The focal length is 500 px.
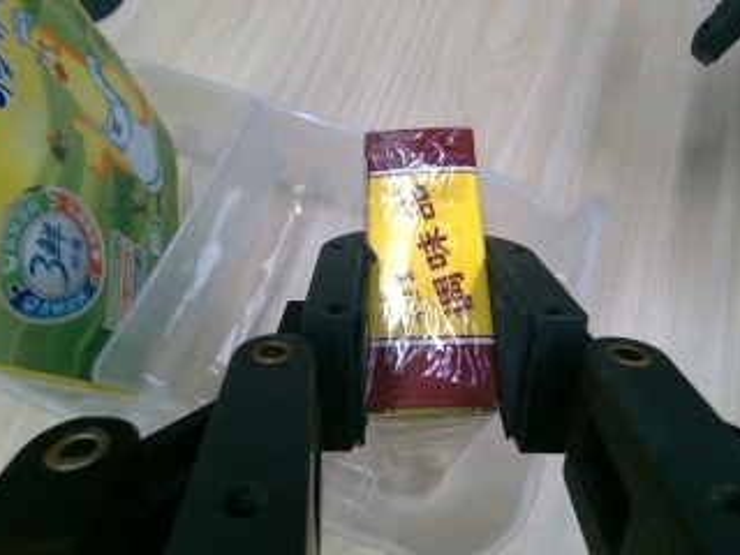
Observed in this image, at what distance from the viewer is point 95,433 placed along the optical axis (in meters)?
0.06

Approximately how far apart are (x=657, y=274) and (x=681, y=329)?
30 millimetres

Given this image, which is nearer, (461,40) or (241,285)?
(241,285)

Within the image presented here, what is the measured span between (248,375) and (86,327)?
128 mm

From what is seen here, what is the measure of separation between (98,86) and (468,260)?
17.2cm

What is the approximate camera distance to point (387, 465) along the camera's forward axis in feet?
0.71

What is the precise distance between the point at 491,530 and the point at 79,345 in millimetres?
141

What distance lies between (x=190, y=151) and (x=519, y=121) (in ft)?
0.61

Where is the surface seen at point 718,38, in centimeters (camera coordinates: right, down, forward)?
(15.9, -10.9, 22.2)

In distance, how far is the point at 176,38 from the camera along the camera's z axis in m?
0.31

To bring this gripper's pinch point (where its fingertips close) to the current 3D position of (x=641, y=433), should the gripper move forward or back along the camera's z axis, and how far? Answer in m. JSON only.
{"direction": "back", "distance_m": 0.056}

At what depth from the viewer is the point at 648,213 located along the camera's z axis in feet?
0.85

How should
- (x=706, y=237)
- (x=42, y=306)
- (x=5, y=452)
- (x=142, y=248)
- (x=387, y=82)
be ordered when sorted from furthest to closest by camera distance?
1. (x=387, y=82)
2. (x=706, y=237)
3. (x=5, y=452)
4. (x=142, y=248)
5. (x=42, y=306)

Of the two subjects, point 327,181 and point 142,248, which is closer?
point 142,248

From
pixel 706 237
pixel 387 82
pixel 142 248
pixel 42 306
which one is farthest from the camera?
pixel 387 82

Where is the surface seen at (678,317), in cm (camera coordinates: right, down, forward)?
(15.1, 2.0, 23.8)

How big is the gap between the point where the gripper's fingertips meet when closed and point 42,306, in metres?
0.12

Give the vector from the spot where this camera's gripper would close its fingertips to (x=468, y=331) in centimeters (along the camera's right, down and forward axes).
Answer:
(0.5, 0.3, -1.6)

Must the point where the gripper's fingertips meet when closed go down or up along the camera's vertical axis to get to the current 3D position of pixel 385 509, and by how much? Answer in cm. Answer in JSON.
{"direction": "down", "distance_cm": 9.1}

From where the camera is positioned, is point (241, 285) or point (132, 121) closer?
point (132, 121)

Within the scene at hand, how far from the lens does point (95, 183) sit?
0.18 m

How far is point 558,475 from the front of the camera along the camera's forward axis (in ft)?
0.70

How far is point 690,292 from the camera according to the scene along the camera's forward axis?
24.3 centimetres

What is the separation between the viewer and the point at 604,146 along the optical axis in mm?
275

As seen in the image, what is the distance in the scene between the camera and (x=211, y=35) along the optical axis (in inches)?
12.28

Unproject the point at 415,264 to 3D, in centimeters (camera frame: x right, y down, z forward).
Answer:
(0.9, -0.3, 10.3)
